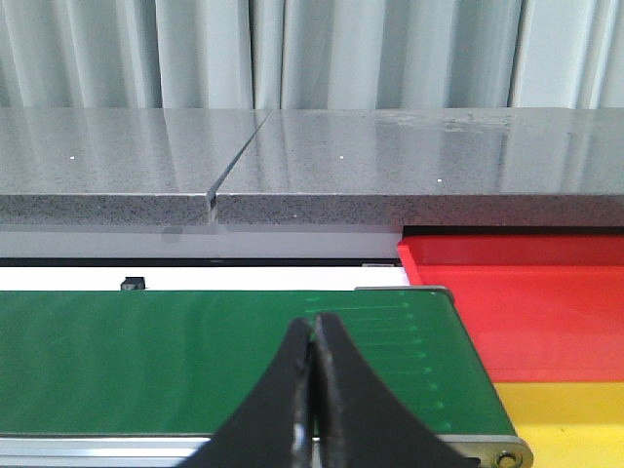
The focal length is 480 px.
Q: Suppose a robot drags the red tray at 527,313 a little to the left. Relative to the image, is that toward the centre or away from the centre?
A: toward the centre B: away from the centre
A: A: toward the centre
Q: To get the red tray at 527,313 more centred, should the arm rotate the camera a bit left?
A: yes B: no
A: B: no
